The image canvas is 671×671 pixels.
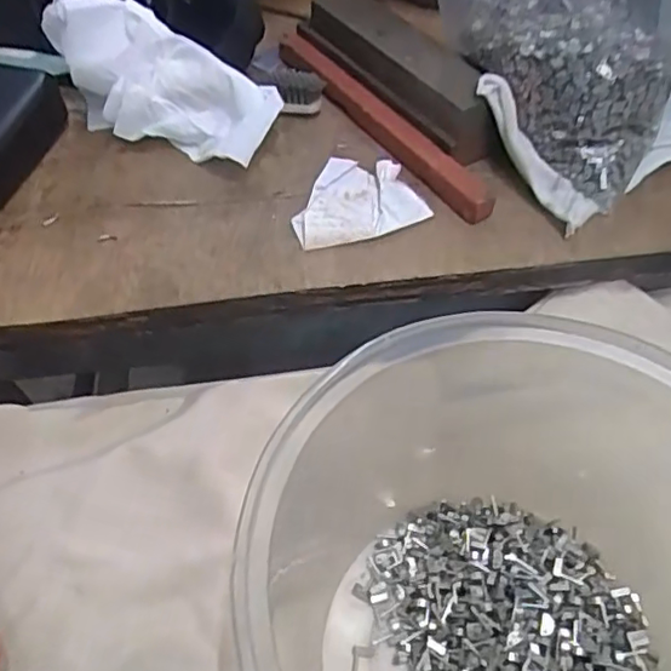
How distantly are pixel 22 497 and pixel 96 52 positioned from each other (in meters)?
0.177

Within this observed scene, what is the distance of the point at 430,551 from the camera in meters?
0.227

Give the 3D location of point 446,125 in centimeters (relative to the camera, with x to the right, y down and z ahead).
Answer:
(4.6, -8.7, 28.7)

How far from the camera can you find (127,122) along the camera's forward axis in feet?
0.961

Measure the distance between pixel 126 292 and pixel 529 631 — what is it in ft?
0.587

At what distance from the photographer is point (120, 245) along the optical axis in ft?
0.891

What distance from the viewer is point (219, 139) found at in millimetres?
302

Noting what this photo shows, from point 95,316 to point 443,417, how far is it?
0.432ft

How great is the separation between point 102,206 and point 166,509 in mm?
129

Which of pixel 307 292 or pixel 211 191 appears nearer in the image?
pixel 307 292

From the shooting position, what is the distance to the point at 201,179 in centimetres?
29.6

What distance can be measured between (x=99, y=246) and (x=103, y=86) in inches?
2.85

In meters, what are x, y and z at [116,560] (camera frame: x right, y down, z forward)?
(-0.069, 0.071, 0.219)

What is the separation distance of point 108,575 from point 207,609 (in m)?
0.034

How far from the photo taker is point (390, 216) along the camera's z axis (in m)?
0.276

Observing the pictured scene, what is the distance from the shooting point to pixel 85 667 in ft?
0.657

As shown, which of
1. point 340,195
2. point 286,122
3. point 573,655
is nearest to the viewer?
point 573,655

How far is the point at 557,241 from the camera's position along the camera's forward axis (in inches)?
10.72

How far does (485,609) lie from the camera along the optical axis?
0.697ft

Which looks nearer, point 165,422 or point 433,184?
point 165,422

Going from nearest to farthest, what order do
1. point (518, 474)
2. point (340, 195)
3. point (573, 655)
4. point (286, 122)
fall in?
point (573, 655), point (518, 474), point (340, 195), point (286, 122)

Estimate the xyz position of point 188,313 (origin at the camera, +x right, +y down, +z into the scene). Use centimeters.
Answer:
(-5.5, -0.8, 25.7)

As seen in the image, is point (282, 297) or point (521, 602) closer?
point (521, 602)
